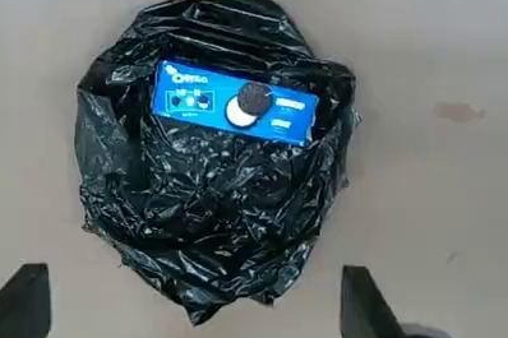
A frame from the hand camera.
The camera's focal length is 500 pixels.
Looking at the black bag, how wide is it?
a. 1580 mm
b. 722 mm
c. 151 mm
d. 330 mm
d
